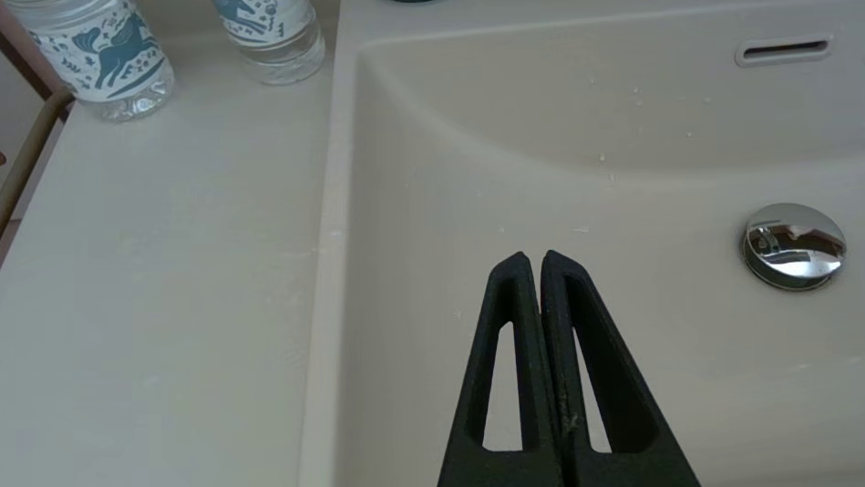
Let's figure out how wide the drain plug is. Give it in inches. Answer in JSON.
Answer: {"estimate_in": 2.6}
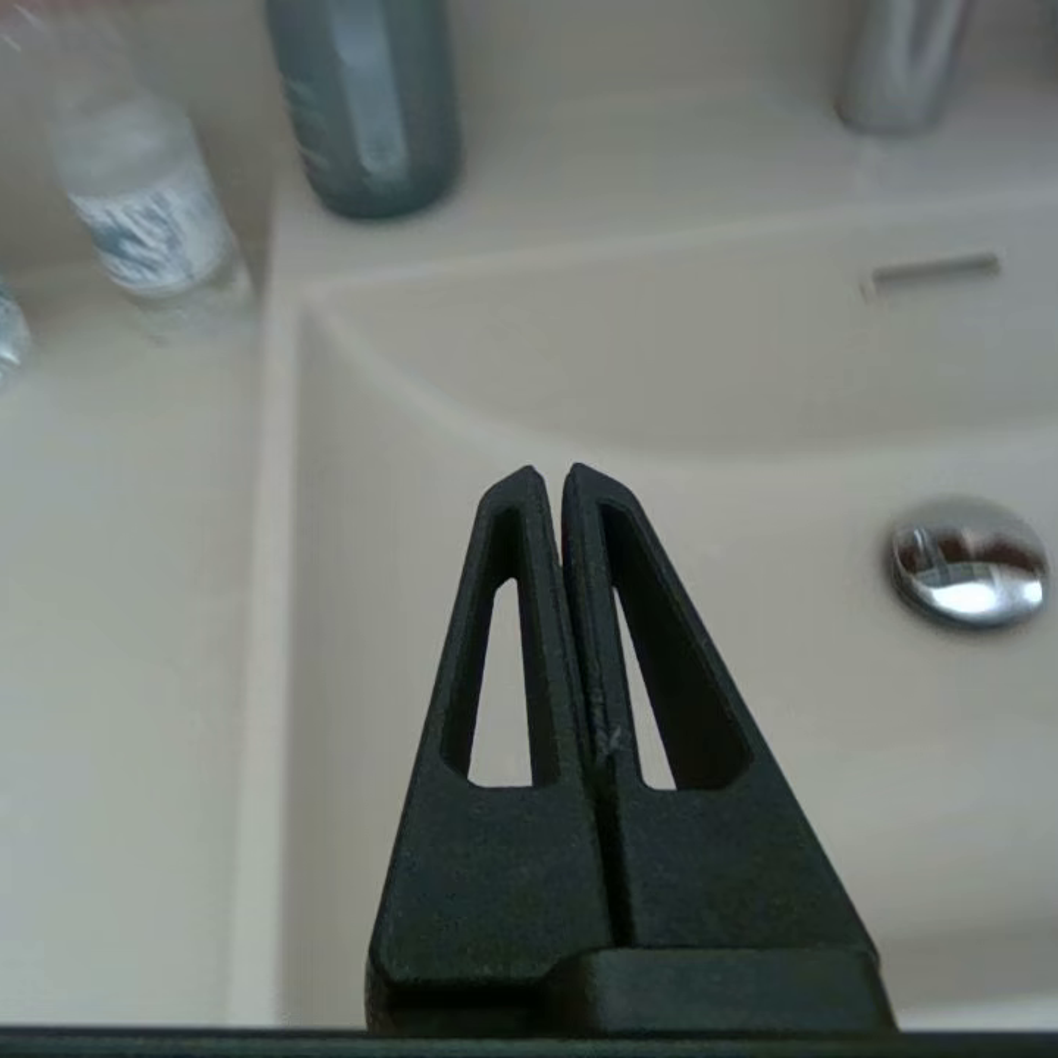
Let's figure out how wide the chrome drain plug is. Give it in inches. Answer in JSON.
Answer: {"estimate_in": 2.7}
